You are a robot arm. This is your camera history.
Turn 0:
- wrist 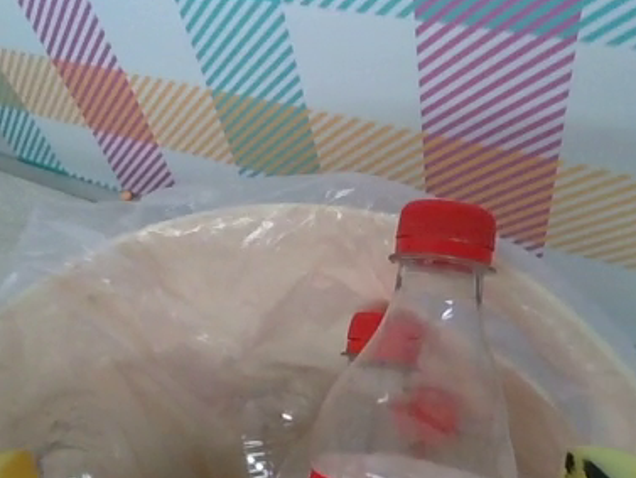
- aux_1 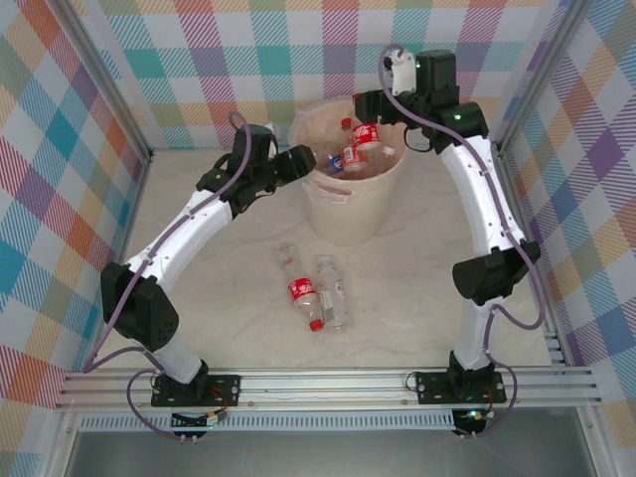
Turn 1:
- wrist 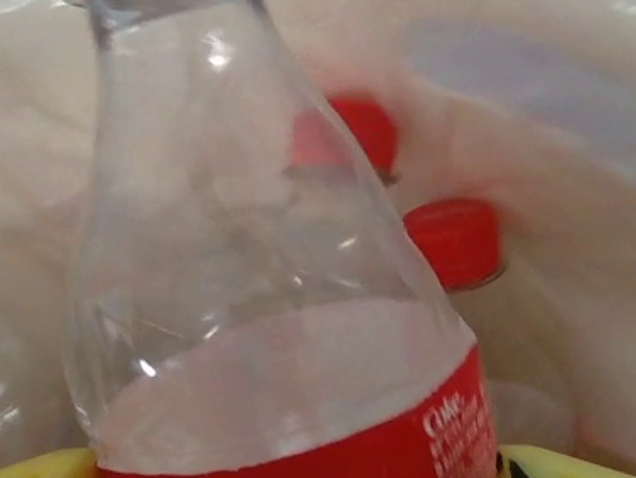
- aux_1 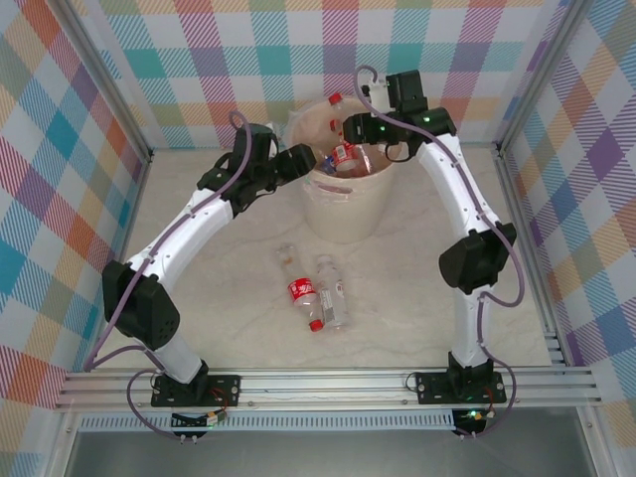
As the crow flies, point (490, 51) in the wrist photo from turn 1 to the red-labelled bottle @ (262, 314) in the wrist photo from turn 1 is 3 in.
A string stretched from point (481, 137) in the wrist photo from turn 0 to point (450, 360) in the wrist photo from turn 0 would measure 10 in.
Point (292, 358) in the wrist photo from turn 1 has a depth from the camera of 3 in.
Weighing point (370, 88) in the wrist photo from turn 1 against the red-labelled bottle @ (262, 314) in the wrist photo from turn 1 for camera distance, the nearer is the red-labelled bottle @ (262, 314) in the wrist photo from turn 1.
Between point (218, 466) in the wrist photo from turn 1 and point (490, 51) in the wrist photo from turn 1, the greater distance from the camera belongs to point (490, 51) in the wrist photo from turn 1.
